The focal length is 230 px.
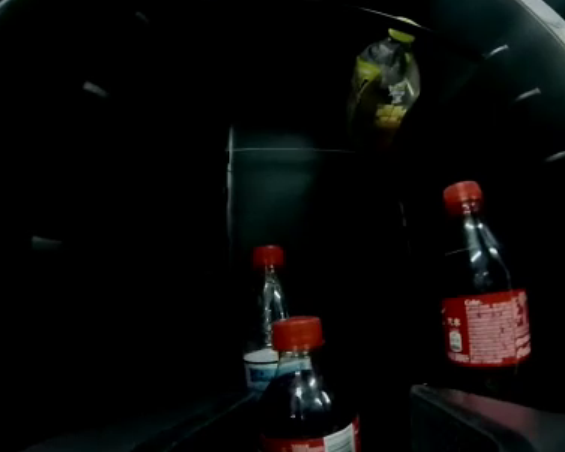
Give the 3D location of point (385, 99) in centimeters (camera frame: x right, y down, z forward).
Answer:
(12.6, -17.3, 26.8)

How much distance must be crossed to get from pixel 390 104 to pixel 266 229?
0.810 ft

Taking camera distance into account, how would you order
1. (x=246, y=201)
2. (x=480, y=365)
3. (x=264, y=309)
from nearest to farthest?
1. (x=480, y=365)
2. (x=264, y=309)
3. (x=246, y=201)

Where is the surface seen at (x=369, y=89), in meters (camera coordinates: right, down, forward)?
(0.103, -0.183, 0.267)

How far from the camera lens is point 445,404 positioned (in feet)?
0.14

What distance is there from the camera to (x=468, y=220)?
128mm

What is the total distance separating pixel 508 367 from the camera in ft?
0.24

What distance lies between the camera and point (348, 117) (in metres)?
0.35

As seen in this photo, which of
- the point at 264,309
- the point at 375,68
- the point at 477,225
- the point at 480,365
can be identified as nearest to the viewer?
the point at 480,365

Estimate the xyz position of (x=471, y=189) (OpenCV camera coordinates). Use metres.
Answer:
(0.135, -0.034, 0.132)

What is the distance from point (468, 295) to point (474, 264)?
0.02 m

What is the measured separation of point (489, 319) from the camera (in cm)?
9.1

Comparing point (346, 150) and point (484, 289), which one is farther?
point (346, 150)

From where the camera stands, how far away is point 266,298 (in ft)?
0.69

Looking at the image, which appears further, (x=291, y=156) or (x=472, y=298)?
(x=291, y=156)

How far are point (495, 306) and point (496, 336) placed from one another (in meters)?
0.02

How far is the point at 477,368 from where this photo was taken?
87 millimetres

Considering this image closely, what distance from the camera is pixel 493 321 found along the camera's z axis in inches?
3.50

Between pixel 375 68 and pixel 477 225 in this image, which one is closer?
pixel 477 225

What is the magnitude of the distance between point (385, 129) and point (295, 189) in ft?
0.54

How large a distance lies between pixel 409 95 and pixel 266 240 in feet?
0.93

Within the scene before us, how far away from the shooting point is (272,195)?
14.21 inches

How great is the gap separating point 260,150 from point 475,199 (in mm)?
329
